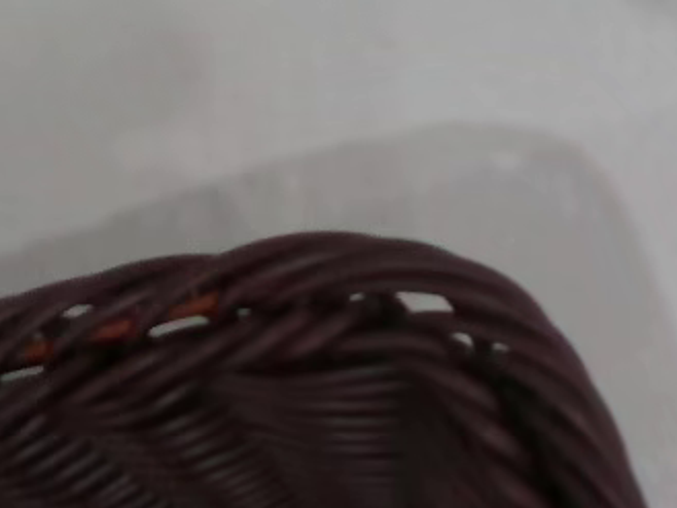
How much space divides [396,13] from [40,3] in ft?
0.26

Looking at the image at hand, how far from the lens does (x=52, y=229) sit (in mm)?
265

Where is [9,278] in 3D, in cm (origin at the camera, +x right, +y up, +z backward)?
(-7.0, -0.5, -26.4)

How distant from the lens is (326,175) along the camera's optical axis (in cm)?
26.0

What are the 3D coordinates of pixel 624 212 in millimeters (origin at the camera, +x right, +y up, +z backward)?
(58, 8, -252)

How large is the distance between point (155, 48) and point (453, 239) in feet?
0.25

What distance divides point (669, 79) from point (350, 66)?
6.6cm

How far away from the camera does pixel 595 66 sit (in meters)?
0.26

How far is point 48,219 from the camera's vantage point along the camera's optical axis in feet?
0.87

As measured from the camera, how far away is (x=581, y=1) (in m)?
0.26

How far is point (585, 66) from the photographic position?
0.26 m

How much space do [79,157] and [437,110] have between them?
0.08 meters

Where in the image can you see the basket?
(276,457)

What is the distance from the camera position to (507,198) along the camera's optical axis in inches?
10.03

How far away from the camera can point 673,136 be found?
254 millimetres
